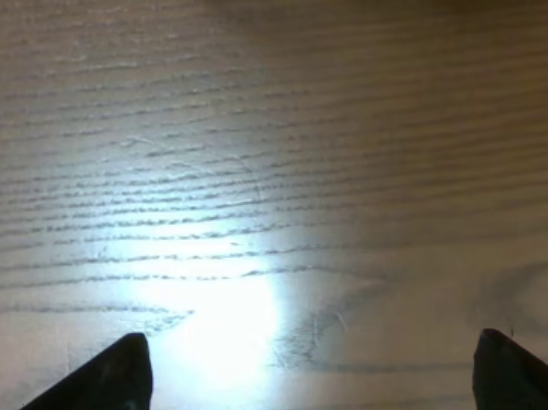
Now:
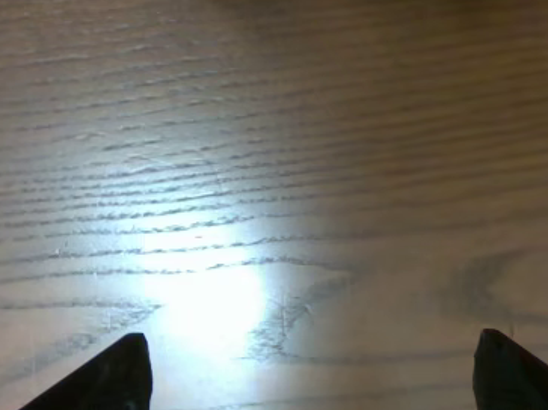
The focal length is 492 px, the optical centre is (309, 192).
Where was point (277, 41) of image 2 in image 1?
[320, 53]
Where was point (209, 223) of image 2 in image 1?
[245, 231]
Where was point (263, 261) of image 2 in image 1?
[297, 269]
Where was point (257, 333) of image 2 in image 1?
[287, 341]
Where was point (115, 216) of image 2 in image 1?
[154, 222]
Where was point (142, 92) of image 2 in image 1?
[188, 100]
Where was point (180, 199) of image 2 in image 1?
[219, 206]
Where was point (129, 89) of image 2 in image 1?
[175, 97]
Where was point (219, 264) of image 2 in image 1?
[254, 271]
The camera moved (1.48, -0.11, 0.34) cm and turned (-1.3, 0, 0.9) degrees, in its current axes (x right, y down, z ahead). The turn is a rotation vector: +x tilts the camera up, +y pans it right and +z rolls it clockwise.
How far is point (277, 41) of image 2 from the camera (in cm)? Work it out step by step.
Match in image 1: (320, 53)
Lens distortion: small
Corrected for the turn = (320, 53) rotated by (1.3, 0, -0.9) degrees = (318, 41)
Shift in x = 318 - 277 = 41 px
Pixels from centre = 318 - 309 = 9 px
Depth = (focal length · move right - pixels from centre · move ahead) / shift = (492 · 1.48 - 9 · 0.34) / 41 = (728.16 - 3.06) / 41 = 725.1 / 41 = 17.7 cm
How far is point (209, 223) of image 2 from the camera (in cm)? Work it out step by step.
Match in image 1: (245, 231)
Lens distortion: small
Corrected for the turn = (245, 231) rotated by (1.3, 0, -0.9) degrees = (246, 221)
Shift in x = 246 - 209 = 37 px
Pixels from centre = 246 - 309 = -63 px
Depth = (focal length · move right - pixels from centre · move ahead) / shift = (492 · 1.48 - (-63) · 0.34) / 37 = (728.16 - (-21.42)) / 37 = 749.58 / 37 = 20.3 cm
